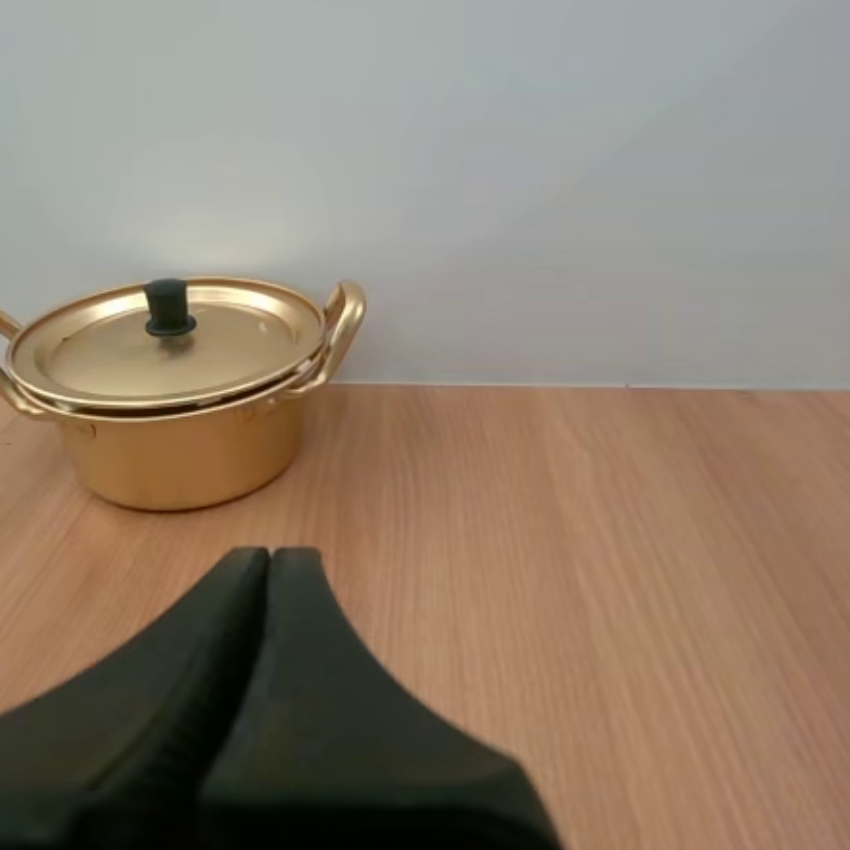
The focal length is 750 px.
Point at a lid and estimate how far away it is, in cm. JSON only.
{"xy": [164, 342], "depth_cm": 39.0}
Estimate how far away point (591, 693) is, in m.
0.274
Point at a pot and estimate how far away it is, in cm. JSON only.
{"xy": [173, 382], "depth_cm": 35.1}
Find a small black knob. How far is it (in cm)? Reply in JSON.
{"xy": [164, 294], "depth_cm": 38.7}
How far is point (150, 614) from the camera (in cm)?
31.8
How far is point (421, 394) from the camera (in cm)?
48.7
